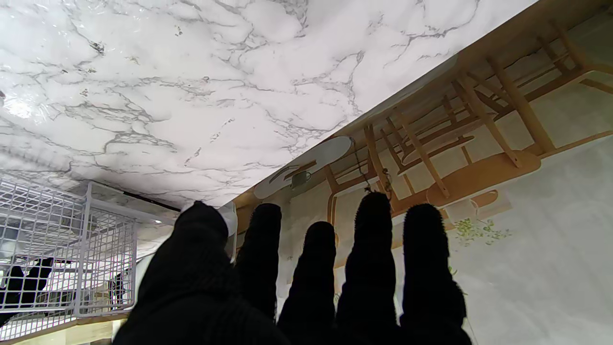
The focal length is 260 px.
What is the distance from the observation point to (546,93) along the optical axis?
464 millimetres

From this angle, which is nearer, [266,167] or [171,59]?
[171,59]

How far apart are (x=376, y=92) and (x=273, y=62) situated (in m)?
0.147

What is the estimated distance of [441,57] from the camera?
307mm

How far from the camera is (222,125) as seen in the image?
1.065 feet

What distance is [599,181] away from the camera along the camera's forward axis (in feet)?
1.189

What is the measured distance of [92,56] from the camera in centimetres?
21.2

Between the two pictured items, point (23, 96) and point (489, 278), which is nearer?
point (23, 96)

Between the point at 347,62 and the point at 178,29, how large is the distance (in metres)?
0.165

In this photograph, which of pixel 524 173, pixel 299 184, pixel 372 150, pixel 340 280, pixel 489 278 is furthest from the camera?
pixel 299 184

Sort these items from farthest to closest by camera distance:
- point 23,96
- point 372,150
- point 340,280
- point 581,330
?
1. point 372,150
2. point 340,280
3. point 581,330
4. point 23,96

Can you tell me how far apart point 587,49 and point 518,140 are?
0.696ft

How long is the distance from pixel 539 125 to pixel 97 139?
662mm

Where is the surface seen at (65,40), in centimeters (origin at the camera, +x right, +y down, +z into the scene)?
(-18.0, -10.9, 19.7)

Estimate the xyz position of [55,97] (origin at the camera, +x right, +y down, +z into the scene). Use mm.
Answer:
(-225, -78, 237)

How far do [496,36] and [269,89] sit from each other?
1.938 feet

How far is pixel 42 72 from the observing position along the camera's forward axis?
21.3cm

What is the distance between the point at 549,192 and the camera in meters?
0.394

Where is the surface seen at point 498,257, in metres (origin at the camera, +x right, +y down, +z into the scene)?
(0.305, 0.114, 0.400)

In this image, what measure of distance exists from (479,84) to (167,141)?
0.633 m

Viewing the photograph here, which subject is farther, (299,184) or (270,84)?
(299,184)

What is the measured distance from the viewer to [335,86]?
1.018 feet

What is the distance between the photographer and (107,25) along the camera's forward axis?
0.195m
